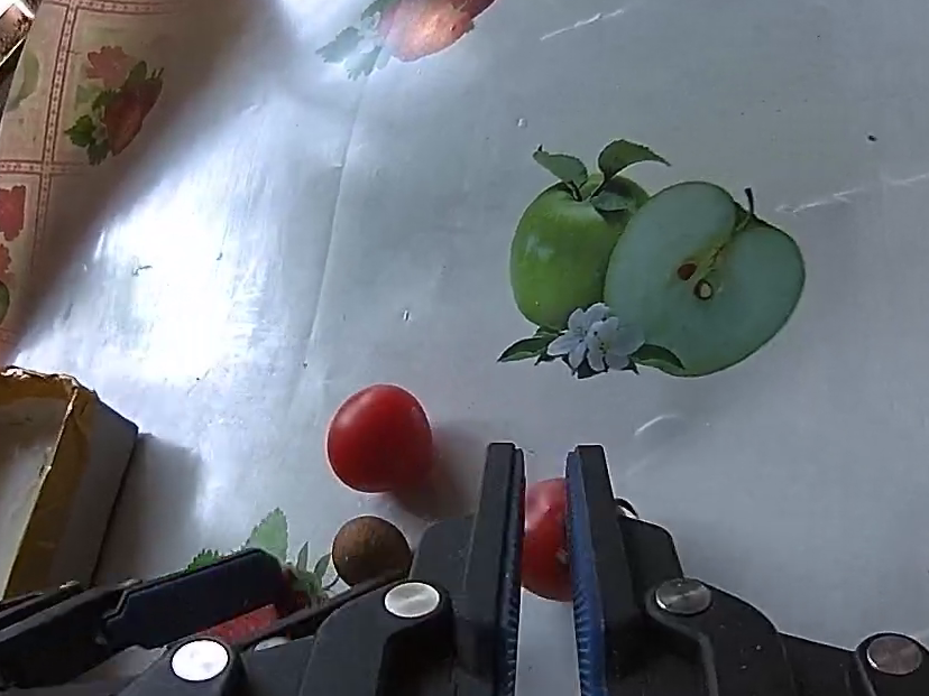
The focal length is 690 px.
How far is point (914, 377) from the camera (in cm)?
15.0
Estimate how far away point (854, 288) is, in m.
0.17
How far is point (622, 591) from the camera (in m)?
0.08
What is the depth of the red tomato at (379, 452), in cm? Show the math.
True span ≈ 3.1 cm
Edges: (379, 384), (379, 491)
Span in pixels = 491 − 384 = 107 px
Distance from the camera = focal length × true span / span in pixels = 690 × 3.1 / 107 = 20.0 cm
